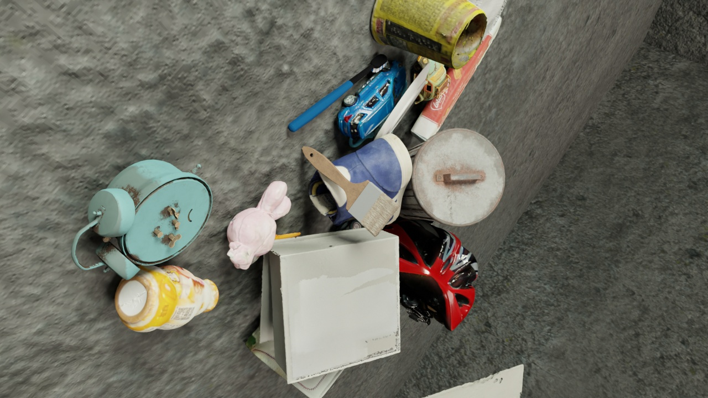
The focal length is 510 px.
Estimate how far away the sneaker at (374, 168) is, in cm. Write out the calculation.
Edges: (310, 179), (409, 179)
Real size across the line of sight ≈ 14.0 cm
Size in the image = 409 - 310 = 99 px
Depth = focal length * real size / size in the image = 510 * 14.0 / 99 = 72.1 cm
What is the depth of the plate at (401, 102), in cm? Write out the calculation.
Edges: (432, 64), (381, 137)
Real size across the line of sight ≈ 12.1 cm
Size in the image = sqrt((432 - 381)^2 + (137 - 64)^2) = 89 px
Depth = focal length * real size / size in the image = 510 * 12.1 / 89 = 69.3 cm
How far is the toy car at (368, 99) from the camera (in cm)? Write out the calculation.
Edges: (401, 63), (343, 135)
Real size across the line of sight ≈ 12.0 cm
Size in the image = sqrt((401 - 343)^2 + (135 - 63)^2) = 92 px
Depth = focal length * real size / size in the image = 510 * 12.0 / 92 = 66.5 cm
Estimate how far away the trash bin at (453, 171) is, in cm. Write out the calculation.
Edges: (406, 187), (504, 186)
Real size across the line of sight ≈ 14.6 cm
Size in the image = sqrt((504 - 406)^2 + (187 - 186)^2) = 98 px
Depth = focal length * real size / size in the image = 510 * 14.6 / 98 = 76.0 cm
